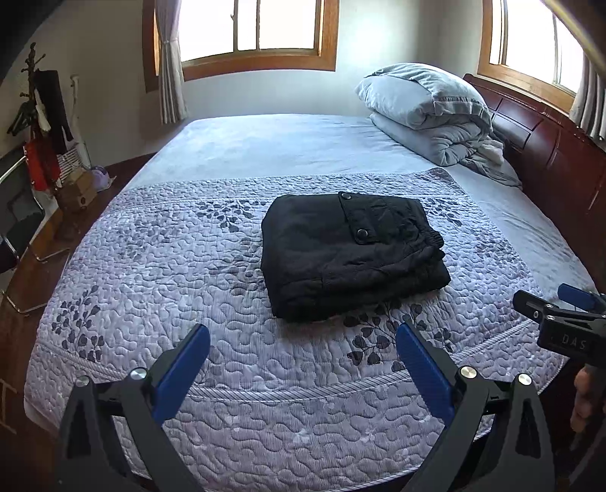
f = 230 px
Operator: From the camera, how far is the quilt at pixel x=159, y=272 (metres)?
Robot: 0.392 m
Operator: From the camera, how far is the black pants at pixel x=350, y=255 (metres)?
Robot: 0.351 m
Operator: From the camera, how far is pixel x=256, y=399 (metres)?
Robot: 0.259 m
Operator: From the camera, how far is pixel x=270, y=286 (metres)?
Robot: 0.326 m
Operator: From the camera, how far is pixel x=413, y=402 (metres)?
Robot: 0.255 m
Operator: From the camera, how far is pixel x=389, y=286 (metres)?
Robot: 0.339 m
